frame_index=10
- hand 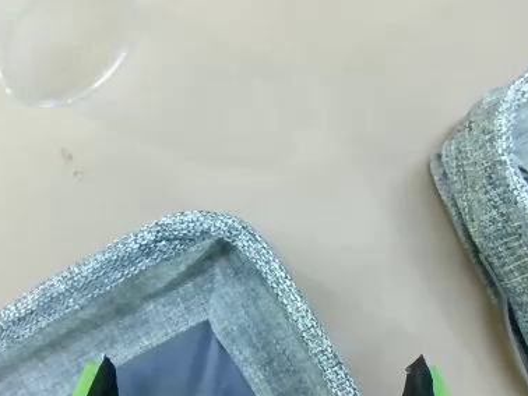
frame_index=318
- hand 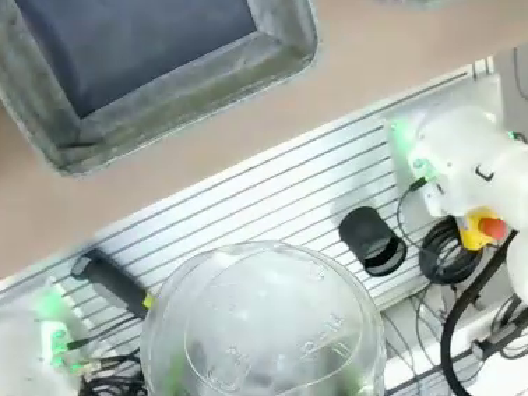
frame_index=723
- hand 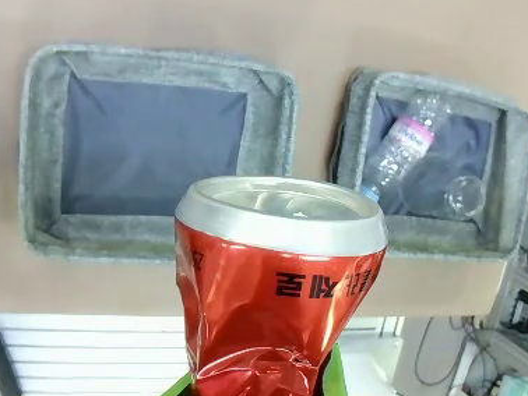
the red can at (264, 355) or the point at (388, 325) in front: red can at (264, 355)
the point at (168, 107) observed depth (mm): 571
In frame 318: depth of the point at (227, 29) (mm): 504
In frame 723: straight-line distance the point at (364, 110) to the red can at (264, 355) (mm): 506
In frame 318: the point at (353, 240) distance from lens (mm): 843
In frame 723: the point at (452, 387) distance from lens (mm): 2051
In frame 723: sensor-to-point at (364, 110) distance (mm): 587
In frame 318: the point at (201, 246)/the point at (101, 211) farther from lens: point at (201, 246)
